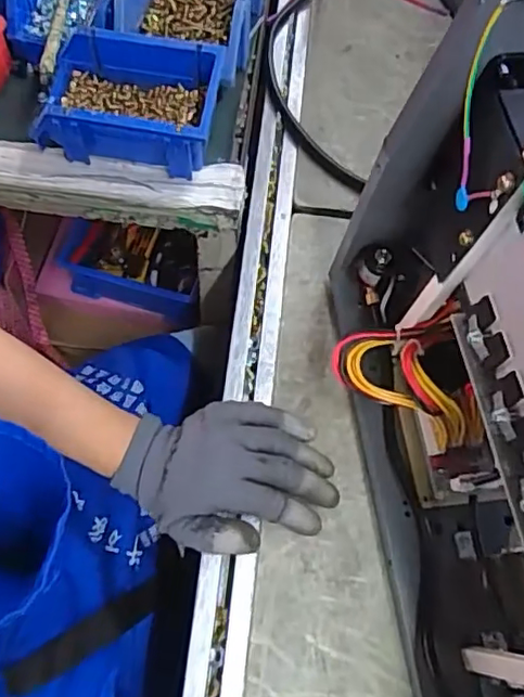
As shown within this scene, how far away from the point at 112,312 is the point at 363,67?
1.544 ft

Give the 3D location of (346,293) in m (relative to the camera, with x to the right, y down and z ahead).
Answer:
(0.073, -0.050, 0.538)

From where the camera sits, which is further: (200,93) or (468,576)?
(200,93)

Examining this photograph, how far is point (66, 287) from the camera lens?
0.87 meters

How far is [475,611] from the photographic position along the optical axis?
0.45 m

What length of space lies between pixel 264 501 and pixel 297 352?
5.12 inches

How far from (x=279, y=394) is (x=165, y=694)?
278 millimetres

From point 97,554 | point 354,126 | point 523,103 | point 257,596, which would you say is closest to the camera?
point 523,103

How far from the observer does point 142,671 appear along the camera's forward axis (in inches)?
21.53

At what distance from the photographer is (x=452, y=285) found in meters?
0.40

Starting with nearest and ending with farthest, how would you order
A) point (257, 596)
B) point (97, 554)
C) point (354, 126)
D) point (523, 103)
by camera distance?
point (523, 103) → point (257, 596) → point (97, 554) → point (354, 126)

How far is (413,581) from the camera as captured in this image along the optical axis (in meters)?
0.47

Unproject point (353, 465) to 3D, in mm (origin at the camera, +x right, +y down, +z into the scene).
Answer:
(69, 87, 494)

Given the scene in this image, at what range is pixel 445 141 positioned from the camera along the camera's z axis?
0.37m

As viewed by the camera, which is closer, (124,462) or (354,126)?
(124,462)

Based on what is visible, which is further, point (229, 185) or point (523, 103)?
point (229, 185)

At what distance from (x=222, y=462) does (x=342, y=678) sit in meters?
0.16

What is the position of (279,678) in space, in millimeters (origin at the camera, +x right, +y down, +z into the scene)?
(10, 214, 441)

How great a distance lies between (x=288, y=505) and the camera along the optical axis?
1.491 ft

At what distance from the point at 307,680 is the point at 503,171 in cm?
34.5

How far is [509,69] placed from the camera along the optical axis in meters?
0.32

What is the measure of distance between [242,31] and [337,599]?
494 millimetres

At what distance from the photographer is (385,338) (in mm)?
456
